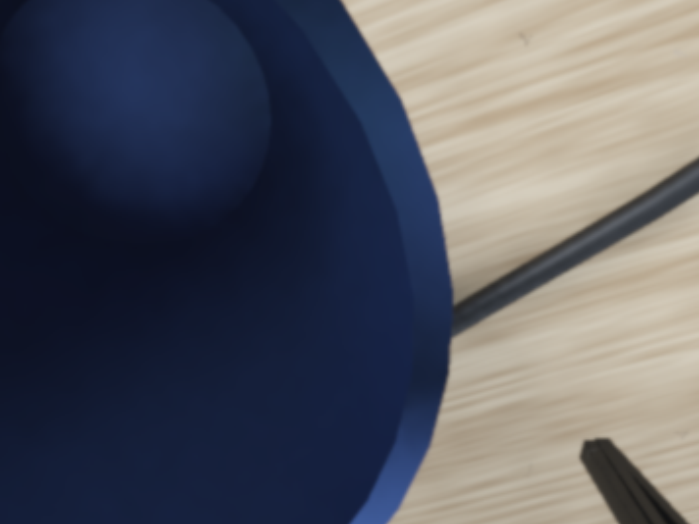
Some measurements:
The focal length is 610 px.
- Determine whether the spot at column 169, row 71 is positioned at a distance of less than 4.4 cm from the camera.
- No
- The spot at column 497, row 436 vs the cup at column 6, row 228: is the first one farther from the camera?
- Yes
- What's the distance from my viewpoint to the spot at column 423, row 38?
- About 11.7 cm from the camera.
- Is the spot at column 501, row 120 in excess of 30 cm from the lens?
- No
